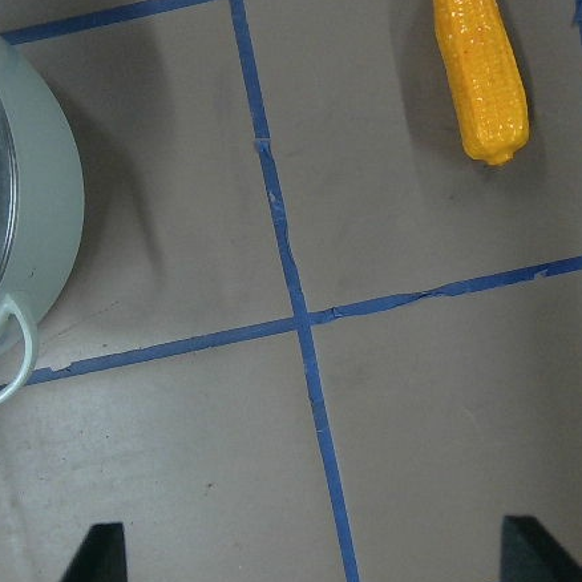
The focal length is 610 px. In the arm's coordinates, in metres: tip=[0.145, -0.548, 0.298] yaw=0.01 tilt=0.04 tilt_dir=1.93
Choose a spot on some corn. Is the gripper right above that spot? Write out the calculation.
Corn: at (479, 75)
Spot straight below the gripper: (286, 365)
Error right in the picture ≈ 0.126 m
Error up in the picture ≈ 0.194 m
Picture right, in the arm's axes = (cos(yaw), sin(yaw)) = (cos(0.01), sin(0.01)) = (1.000, 0.010)
Picture up, in the arm's axes = (-sin(yaw), cos(yaw)) = (-0.010, 1.000)
Move = error right × picture right + error up × picture up = 0.126 × (1.000, 0.010) + 0.194 × (-0.010, 1.000) = (0.124, 0.195) m
Goal = tip + move = (0.145, -0.548) + (0.124, 0.195) = (0.269, -0.353) m
Length of the move = √(0.124² + 0.195²) = 0.231 m
Lined up (within 0.02 m)? 0.231 ≥ 0.02, so no
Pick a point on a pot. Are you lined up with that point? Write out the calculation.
Pot: at (55, 190)
Spot straight below the gripper: (286, 365)
Error right in the picture ≈ -0.129 m
Error up in the picture ≈ 0.117 m
Picture right, in the arm's axes = (cos(yaw), sin(yaw)) = (cos(0.01), sin(0.01)) = (1.000, 0.010)
Picture up, in the arm's axes = (-sin(yaw), cos(yaw)) = (-0.010, 1.000)
Move = error right × picture right + error up × picture up = -0.129 × (1.000, 0.010) + 0.117 × (-0.010, 1.000) = (-0.130, 0.116) m
Goal = tip + move = (0.145, -0.548) + (-0.130, 0.116) = (0.015, -0.432) m
Length of the move = √((-0.130)² + 0.116²) = 0.174 m
Lined up (within 0.02 m)? 0.174 ≥ 0.02, so no
